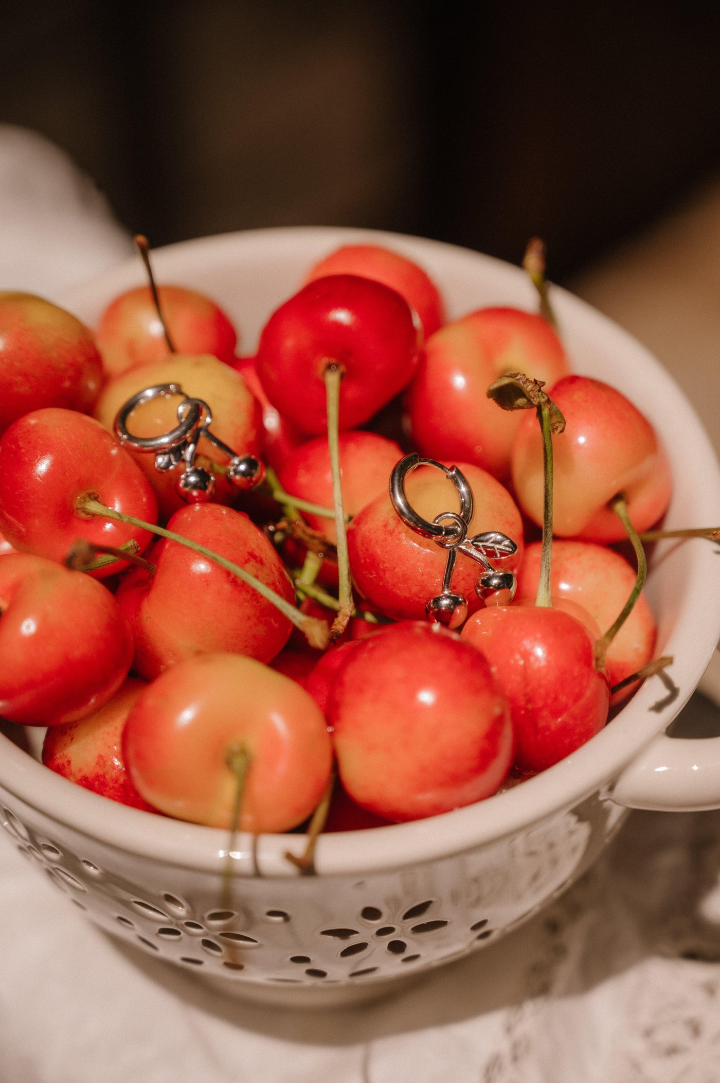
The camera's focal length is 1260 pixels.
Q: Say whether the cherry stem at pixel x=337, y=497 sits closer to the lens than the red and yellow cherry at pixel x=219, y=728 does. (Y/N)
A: N
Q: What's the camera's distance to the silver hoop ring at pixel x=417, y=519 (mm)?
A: approximately 162 millimetres
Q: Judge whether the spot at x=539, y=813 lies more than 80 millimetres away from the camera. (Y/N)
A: Y
